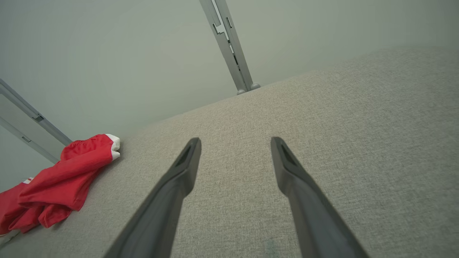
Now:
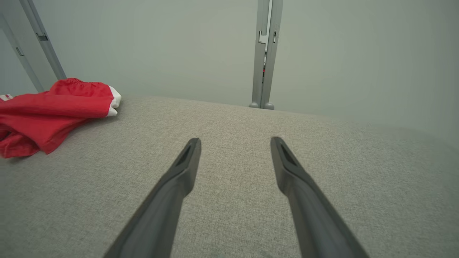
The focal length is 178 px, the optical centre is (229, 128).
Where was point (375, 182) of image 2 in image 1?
[357, 114]
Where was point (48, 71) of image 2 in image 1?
[57, 143]
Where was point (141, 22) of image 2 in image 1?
[110, 66]
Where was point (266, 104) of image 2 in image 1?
[252, 85]
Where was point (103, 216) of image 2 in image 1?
hidden
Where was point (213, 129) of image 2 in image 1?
[202, 131]
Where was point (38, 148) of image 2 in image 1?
[70, 209]
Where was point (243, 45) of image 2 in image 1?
[205, 43]
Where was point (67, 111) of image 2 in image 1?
[79, 170]
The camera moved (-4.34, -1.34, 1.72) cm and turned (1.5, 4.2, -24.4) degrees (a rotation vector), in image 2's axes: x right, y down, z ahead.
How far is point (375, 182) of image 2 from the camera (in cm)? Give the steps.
In image 1: (357, 114)
Lens distortion: small
Corrected for the turn = (357, 114) rotated by (-1.5, -4.2, 24.4) degrees = (332, 168)
Shift in x = 332 - 375 = -43 px
Pixels from centre = 332 - 229 = 103 px
Depth = (focal length * move right - pixels from centre * move ahead) / shift = (178 * (-4.34) - 103 * 1.72) / (-43) = (-772.52 - 177.16) / (-43) = -949.68 / (-43) = 22.1 cm
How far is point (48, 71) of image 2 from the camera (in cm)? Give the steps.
In image 1: (57, 143)
Lens distortion: too large to triangulate
Estimated depth ≈ 70.6 cm
